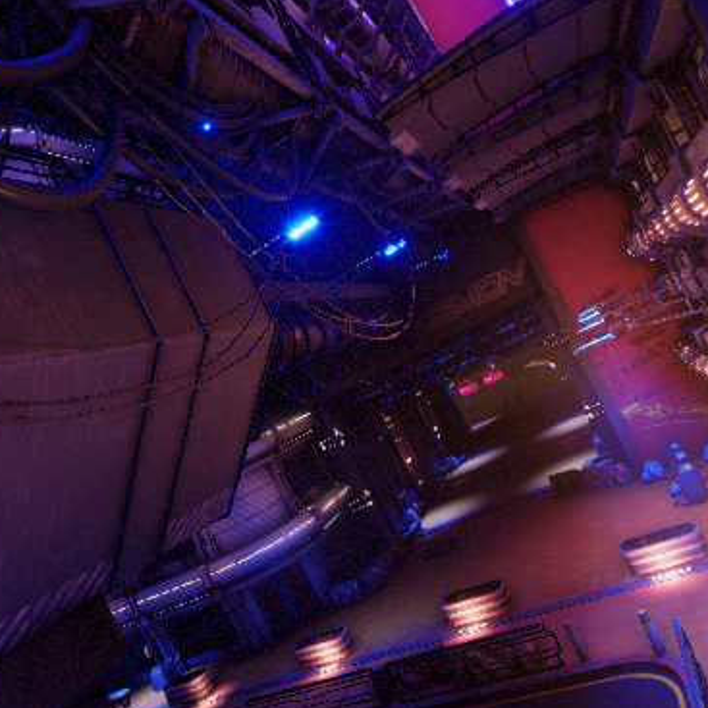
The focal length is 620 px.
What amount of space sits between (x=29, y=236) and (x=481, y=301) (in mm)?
24826

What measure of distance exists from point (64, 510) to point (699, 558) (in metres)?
17.4

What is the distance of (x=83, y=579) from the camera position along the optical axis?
10.1m

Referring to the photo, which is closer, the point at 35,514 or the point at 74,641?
the point at 35,514

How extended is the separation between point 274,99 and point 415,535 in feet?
89.9

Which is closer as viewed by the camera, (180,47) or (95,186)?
(95,186)

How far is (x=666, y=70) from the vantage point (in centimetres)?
1269

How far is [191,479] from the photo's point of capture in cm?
1257

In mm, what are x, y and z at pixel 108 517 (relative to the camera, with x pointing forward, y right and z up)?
(10188, -4245, -2850)

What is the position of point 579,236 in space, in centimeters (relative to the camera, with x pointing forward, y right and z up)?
(2750, 949, 488)

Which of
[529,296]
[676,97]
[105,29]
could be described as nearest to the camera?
[105,29]

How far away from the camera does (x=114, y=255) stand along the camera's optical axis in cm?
1002

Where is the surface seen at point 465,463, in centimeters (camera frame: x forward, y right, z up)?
(4936, 872, -893)

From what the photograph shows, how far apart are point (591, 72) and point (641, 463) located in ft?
61.3

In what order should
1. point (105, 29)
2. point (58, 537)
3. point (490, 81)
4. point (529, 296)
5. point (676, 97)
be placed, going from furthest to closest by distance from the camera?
point (529, 296) → point (676, 97) → point (490, 81) → point (58, 537) → point (105, 29)

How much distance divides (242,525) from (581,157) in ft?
67.4

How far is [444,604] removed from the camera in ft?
68.9

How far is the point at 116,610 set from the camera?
29332 mm

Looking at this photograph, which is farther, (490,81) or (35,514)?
(490,81)

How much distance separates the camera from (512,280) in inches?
1196

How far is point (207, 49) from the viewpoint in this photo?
972cm

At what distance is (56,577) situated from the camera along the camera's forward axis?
934 centimetres

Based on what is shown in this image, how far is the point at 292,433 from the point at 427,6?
67.8 feet
